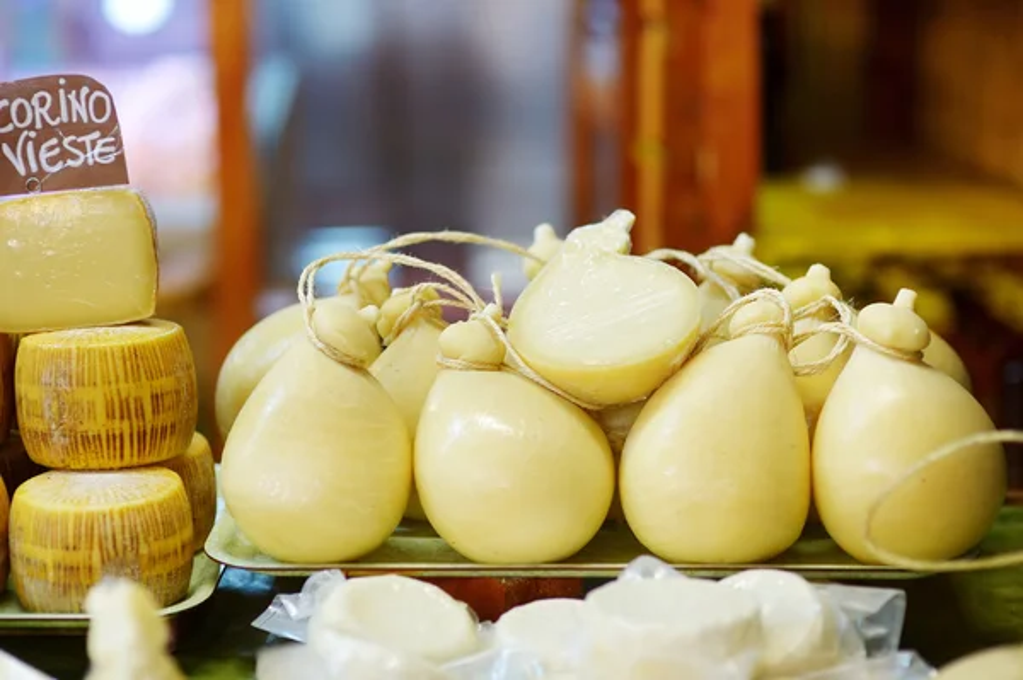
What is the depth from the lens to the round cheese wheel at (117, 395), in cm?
112.1
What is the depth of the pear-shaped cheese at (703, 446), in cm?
105.3
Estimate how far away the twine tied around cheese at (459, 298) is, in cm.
114.5
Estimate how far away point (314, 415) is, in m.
1.084
